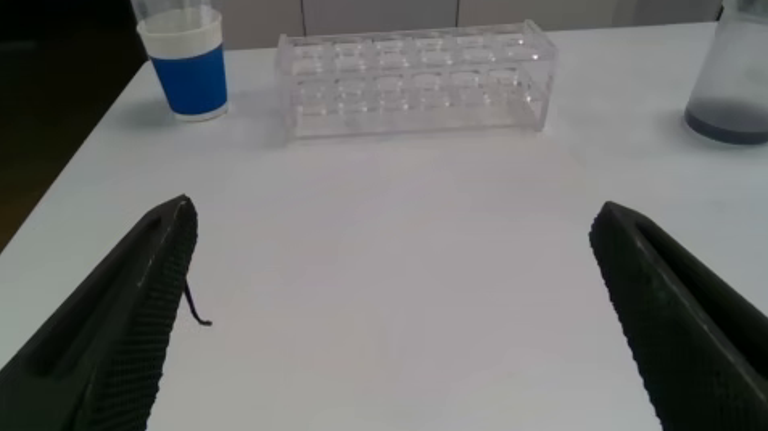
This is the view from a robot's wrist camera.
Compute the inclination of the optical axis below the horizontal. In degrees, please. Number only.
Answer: 39
